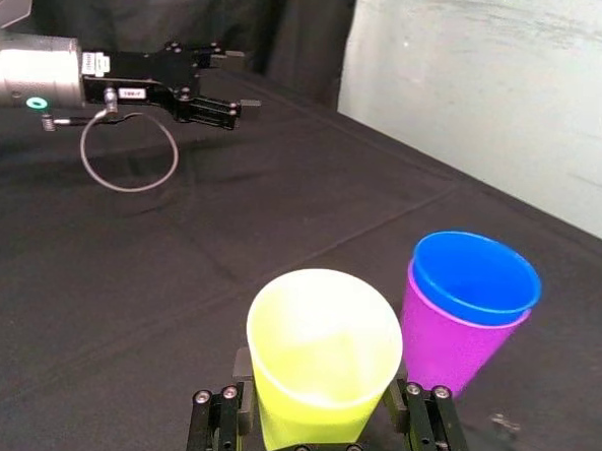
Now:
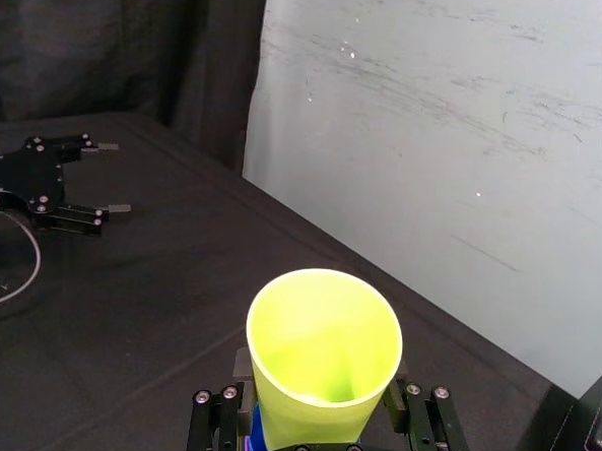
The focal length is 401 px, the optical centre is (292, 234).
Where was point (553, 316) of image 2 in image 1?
out of view
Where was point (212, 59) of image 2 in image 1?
[307, 7]
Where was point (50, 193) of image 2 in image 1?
[190, 85]
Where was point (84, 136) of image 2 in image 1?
[213, 44]
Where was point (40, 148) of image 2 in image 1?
[177, 50]
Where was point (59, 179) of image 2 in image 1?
[196, 75]
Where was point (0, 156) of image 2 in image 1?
[145, 55]
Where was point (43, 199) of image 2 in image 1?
[185, 89]
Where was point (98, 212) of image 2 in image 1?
[233, 105]
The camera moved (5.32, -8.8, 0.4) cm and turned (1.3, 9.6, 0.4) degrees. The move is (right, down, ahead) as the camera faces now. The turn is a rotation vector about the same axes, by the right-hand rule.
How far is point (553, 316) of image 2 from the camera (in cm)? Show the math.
In image 1: out of view, so can't triangulate
Estimated depth ~ 61.8 cm
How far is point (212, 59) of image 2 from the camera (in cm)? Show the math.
In image 1: (307, 7)
Lens distortion: small
With the camera's turn undone = (307, 7) rotated by (-1.3, -9.6, -0.4) degrees = (238, 17)
Parallax in y = 17 - 59 = -42 px
Pixels from centre = 17 - 234 = -217 px
Depth = (focal length * move down - pixels from centre * move ahead) / parallax = (401 * (-8.8) - (-217) * 0.4) / (-42) = (-3528.8 - (-86.8)) / (-42) = -3442 / (-42) = 82.0 cm
